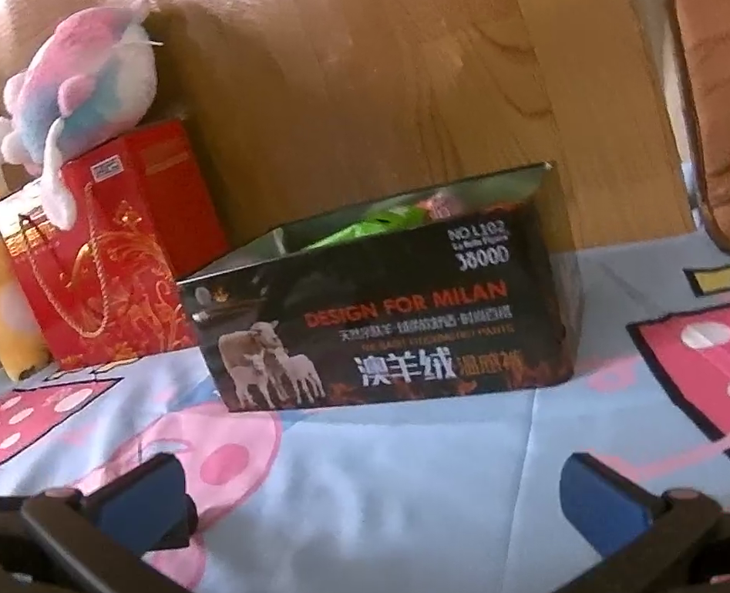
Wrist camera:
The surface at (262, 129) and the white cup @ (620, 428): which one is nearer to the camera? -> Can't see any white cup.
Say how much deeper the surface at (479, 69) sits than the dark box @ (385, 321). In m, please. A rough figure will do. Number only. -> 0.16
